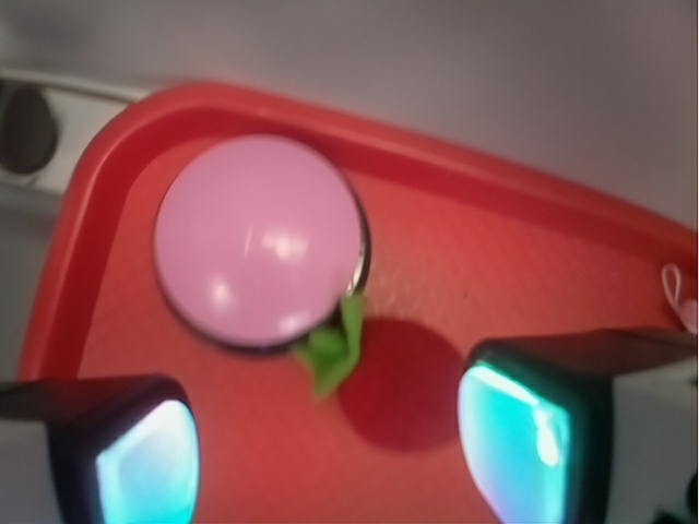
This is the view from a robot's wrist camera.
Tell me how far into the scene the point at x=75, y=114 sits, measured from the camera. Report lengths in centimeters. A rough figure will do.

Close to 16 cm.

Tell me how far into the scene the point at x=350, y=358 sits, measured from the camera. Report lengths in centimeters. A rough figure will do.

Close to 12 cm.

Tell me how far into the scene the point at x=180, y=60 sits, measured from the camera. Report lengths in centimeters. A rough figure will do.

Close to 14 cm.

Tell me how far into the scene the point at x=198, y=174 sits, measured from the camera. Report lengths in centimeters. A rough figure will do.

Close to 12 cm.

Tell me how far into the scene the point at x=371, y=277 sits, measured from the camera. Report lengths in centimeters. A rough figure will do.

Close to 16 cm.

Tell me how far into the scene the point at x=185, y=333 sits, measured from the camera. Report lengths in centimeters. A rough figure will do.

Close to 15 cm.

